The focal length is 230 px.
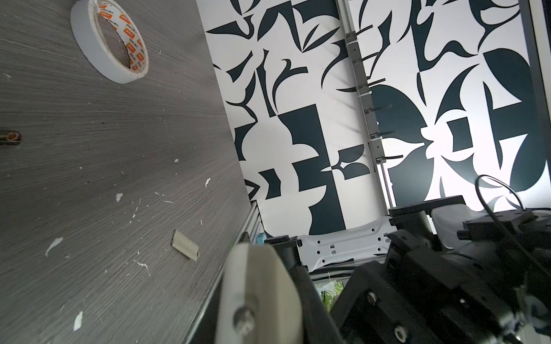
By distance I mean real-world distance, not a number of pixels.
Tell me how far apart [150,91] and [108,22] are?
0.095 meters

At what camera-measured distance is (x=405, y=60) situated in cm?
72.8

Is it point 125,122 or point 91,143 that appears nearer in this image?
point 91,143

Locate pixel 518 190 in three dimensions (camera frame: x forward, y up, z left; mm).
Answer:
(776, -51, -760)

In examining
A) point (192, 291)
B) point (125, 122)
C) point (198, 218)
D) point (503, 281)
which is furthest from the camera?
point (198, 218)

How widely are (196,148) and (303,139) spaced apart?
0.426 meters

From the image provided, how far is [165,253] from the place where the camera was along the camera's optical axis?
0.306 metres

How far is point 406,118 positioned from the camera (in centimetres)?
75.9

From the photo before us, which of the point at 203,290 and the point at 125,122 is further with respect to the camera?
the point at 203,290

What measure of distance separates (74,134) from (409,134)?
843mm

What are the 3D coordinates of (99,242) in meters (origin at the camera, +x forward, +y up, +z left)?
(0.215, -0.061, 0.167)

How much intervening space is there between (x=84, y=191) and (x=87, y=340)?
0.114 m

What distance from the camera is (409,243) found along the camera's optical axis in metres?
0.161

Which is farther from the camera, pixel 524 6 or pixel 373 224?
pixel 524 6

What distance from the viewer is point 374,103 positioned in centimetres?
75.6

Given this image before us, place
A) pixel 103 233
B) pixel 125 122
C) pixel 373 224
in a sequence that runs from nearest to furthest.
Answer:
pixel 103 233 → pixel 125 122 → pixel 373 224

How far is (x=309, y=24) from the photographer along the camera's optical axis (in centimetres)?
72.5

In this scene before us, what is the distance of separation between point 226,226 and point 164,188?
23.1cm

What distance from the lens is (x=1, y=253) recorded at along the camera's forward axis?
5.73 inches

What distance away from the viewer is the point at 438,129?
758 millimetres

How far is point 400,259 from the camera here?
0.164m

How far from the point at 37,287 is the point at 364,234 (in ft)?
1.530

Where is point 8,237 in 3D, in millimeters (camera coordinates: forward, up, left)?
(150, -41, 181)
